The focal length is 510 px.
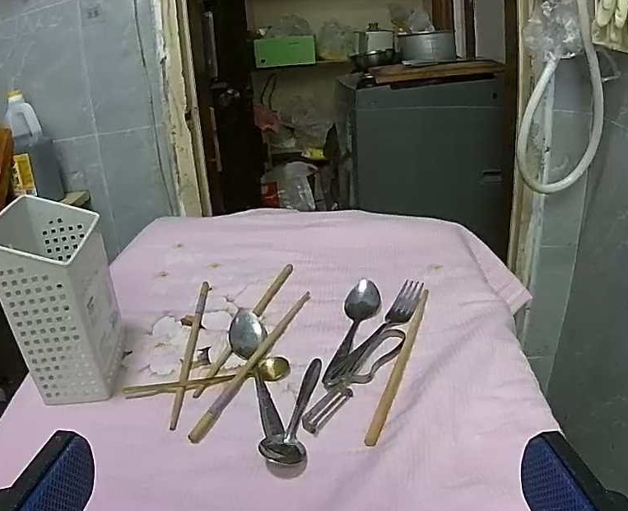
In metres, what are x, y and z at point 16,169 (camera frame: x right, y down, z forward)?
(-0.607, -0.186, 0.903)

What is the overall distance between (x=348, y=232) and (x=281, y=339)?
242 mm

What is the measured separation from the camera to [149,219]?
105.0cm

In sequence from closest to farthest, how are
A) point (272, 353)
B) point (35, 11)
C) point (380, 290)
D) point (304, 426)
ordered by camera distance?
point (304, 426) < point (272, 353) < point (380, 290) < point (35, 11)

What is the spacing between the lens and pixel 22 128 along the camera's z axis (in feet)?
2.907

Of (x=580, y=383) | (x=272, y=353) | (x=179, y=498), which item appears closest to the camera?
(x=179, y=498)

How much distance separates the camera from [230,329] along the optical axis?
1.583ft

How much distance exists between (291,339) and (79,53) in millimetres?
791

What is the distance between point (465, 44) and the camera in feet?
6.008

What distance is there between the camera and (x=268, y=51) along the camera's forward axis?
196.3 cm

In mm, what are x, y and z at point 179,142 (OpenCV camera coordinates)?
(-270, -230, 989)

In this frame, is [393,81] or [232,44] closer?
[393,81]

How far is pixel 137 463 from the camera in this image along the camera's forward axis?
34.5cm

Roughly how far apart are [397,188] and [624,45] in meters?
0.774

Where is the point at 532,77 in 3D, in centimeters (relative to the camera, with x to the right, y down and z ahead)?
(43.2, -35.8, 90.2)

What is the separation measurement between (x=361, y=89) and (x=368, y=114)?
0.070 meters

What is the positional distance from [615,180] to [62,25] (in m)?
1.122

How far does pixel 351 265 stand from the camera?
61.8cm

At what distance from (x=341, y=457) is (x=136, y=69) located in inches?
33.78

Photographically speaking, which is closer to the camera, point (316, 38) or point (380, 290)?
point (380, 290)

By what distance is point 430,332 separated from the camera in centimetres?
48.2

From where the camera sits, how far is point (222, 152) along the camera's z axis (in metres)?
1.782

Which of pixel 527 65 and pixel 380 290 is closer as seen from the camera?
pixel 380 290
